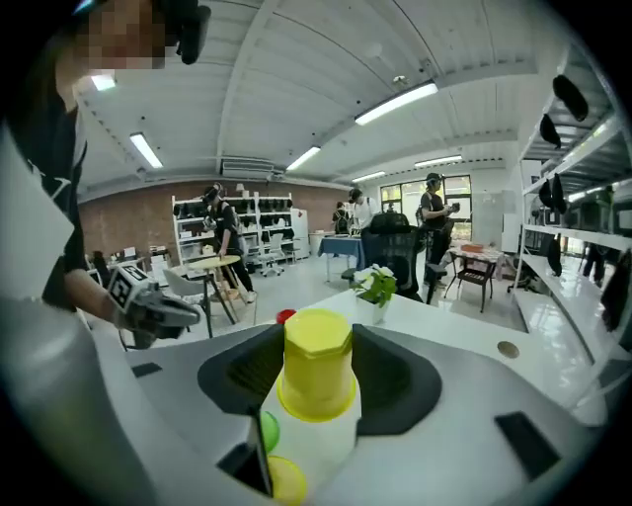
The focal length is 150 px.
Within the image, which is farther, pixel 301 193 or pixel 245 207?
pixel 301 193

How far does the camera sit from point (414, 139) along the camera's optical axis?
8.119 ft

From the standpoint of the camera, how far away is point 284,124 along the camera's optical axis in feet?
6.969

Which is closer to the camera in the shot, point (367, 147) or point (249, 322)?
point (249, 322)

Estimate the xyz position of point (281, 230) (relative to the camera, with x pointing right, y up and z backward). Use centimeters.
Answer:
(-96.6, 60.6, -407.1)

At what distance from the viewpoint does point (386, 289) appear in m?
0.310

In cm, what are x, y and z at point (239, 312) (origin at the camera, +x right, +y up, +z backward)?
(-100.5, -78.4, -174.8)

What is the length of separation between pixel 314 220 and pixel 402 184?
129.29 inches

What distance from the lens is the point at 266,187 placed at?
406.5cm

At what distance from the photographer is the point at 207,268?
132.4 cm

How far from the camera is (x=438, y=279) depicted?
215.2 cm

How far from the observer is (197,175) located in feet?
9.874

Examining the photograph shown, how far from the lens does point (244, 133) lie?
2.203m

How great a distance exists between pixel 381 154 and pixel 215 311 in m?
4.871

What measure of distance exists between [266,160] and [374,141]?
104.71 inches

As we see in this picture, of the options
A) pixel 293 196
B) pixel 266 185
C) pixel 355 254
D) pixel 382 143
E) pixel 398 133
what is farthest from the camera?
pixel 293 196

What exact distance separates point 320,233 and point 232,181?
10.149 feet
